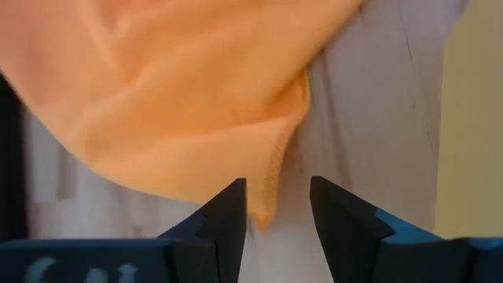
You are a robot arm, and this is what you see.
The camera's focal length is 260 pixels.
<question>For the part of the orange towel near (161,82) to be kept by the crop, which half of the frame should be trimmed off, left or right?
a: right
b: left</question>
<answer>a</answer>
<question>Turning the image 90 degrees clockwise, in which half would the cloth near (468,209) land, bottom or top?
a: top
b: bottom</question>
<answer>b</answer>
